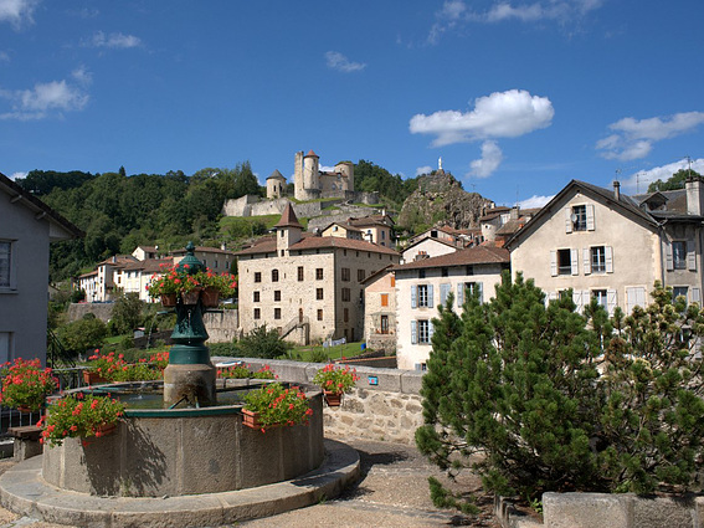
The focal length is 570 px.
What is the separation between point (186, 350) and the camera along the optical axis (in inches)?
333

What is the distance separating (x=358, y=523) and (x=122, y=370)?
5.93m

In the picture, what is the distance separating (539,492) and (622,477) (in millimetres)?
879

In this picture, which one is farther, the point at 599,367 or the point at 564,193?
the point at 564,193

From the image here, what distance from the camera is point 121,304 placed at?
2784 inches

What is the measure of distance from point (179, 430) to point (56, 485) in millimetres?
1954

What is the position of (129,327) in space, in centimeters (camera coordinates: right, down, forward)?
(-2760, 787, 6970)

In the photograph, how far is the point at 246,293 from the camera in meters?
66.8

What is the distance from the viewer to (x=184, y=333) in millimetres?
8519

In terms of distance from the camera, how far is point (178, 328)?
858 cm

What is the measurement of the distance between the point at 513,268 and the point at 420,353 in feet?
29.2

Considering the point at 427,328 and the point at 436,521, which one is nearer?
the point at 436,521

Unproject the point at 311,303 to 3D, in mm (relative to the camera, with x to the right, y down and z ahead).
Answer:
(-4536, 4392, 62460)

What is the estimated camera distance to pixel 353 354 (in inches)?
1891

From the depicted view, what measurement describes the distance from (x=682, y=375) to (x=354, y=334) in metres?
58.8

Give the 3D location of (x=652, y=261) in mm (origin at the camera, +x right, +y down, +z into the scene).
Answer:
(16186, -128, 31053)

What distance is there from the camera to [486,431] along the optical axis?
5.65 m

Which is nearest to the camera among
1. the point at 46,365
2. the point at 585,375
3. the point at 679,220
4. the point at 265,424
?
the point at 585,375

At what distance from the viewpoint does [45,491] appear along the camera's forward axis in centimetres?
707

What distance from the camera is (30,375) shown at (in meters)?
8.86

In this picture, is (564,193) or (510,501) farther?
(564,193)

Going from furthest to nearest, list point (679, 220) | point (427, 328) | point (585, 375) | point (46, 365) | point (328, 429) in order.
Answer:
point (427, 328) → point (679, 220) → point (46, 365) → point (328, 429) → point (585, 375)

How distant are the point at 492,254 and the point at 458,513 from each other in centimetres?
3271
